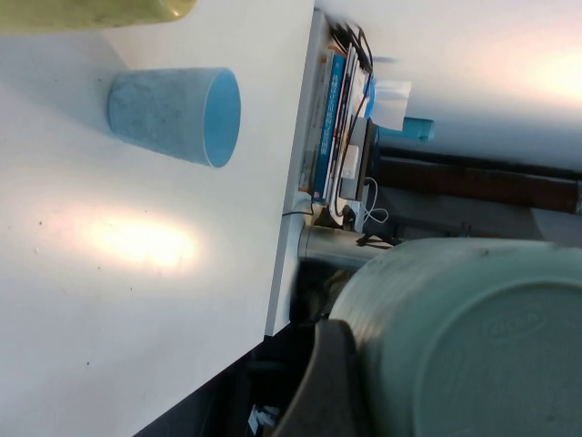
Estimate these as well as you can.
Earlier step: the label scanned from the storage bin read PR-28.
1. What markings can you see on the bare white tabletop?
It has a few small dark and reddish specks scattered on it.
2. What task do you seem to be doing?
Moving or stacking cups
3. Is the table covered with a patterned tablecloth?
No, it's bare.
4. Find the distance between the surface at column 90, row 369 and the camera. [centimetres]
47.3 cm
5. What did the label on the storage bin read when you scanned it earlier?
The storage bin's label read PR-28.
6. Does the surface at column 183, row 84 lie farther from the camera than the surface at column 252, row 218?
no
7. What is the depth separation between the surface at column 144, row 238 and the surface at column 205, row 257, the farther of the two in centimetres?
15.9 cm
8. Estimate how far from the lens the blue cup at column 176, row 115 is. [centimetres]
40.7 cm
